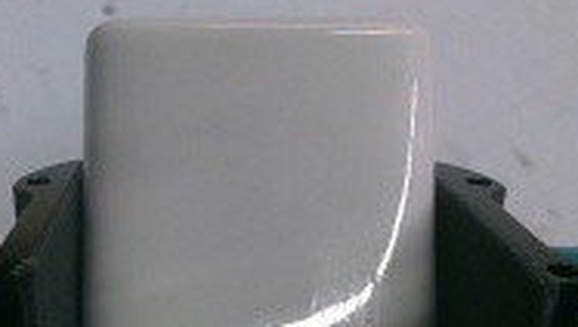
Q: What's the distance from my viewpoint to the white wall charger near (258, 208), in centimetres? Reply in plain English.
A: From the lens, the white wall charger near (258, 208) is about 9.7 cm away.
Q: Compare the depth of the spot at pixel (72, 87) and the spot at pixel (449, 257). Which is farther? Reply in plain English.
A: Out of the spot at pixel (72, 87) and the spot at pixel (449, 257), the one further from the camera is the spot at pixel (72, 87).
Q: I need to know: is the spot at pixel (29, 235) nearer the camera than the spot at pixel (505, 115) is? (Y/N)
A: Y
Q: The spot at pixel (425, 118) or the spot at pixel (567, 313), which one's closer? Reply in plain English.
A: In the depth comparison of the spot at pixel (567, 313) and the spot at pixel (425, 118), the closer one is the spot at pixel (567, 313).
